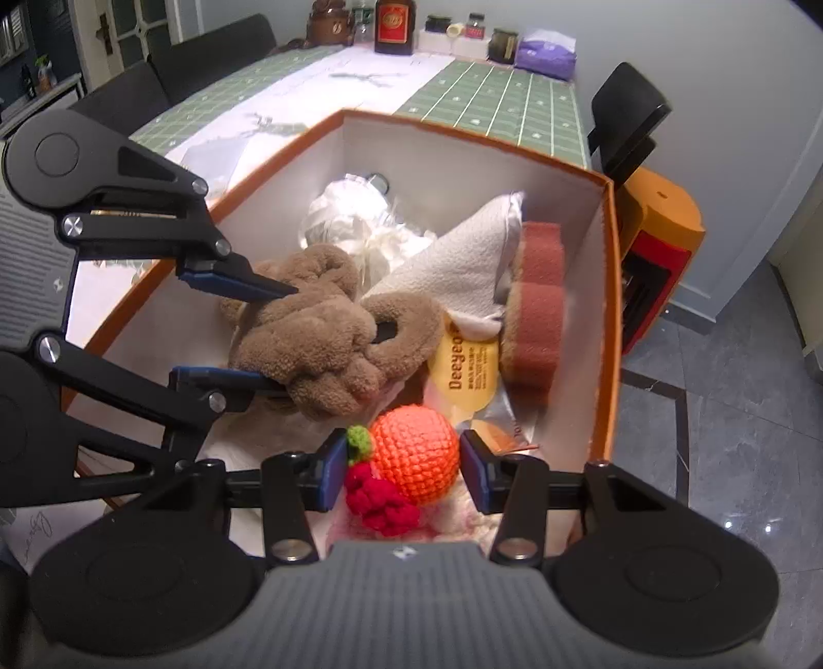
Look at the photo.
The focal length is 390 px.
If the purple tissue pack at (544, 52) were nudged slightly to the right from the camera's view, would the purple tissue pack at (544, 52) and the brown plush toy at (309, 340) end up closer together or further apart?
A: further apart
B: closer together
A

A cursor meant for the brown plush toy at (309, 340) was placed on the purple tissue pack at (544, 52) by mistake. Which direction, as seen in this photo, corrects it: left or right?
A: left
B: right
A

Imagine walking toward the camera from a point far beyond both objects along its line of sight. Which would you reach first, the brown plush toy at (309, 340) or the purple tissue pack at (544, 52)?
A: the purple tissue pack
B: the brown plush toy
A

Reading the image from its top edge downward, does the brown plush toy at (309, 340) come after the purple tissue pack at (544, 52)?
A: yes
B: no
A

